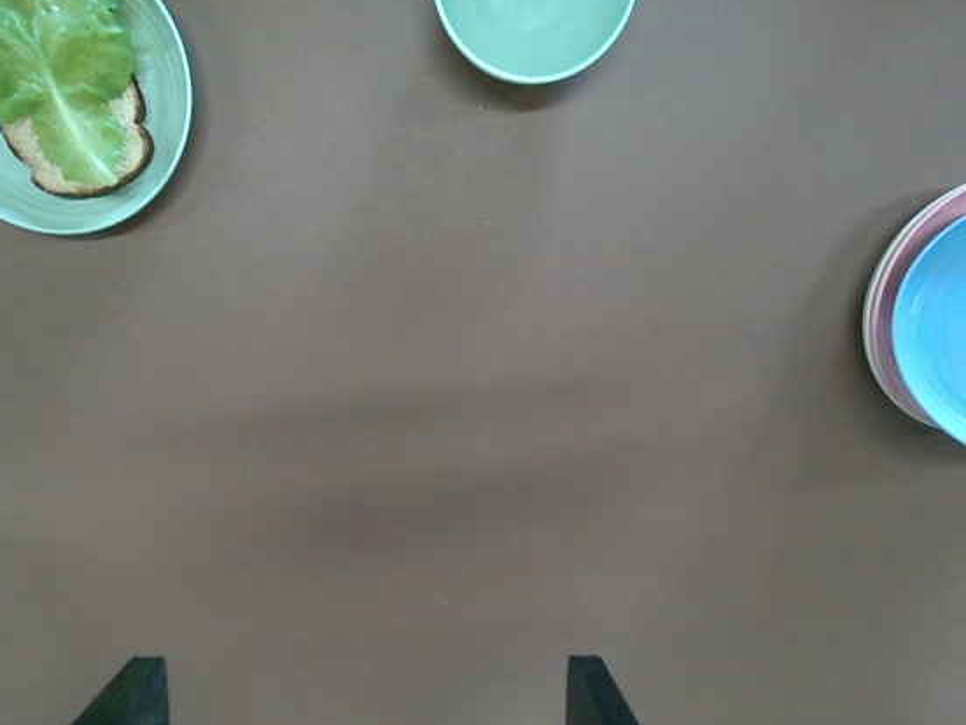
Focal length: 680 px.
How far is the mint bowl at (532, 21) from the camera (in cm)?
45.1
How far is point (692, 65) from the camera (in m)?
0.495
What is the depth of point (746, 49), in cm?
49.3
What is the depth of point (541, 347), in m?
0.540
